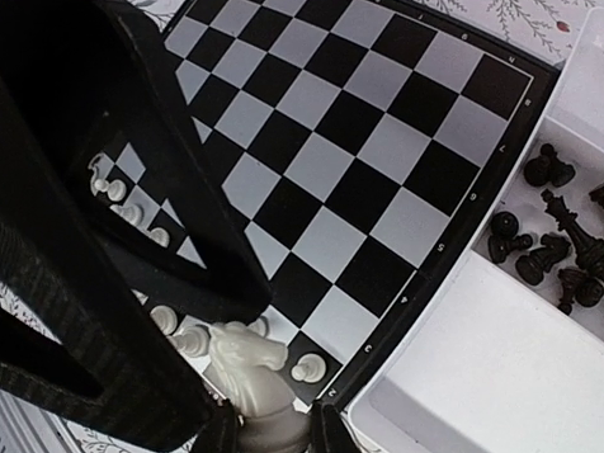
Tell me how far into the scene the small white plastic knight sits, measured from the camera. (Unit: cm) about 8.8 cm
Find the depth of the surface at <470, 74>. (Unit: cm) about 22.5 cm
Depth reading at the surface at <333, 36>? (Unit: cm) about 26.0 cm
